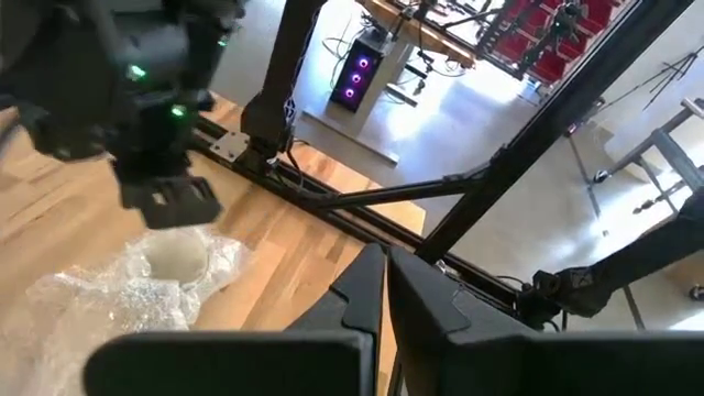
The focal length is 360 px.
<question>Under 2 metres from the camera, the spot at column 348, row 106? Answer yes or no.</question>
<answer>no</answer>
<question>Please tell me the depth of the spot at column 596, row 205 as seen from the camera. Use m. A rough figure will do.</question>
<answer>3.09</answer>
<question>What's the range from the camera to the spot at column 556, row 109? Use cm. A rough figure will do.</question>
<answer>44</answer>
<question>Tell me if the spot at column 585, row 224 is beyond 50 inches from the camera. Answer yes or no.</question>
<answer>yes</answer>
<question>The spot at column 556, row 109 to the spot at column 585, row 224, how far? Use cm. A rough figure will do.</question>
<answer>289</answer>
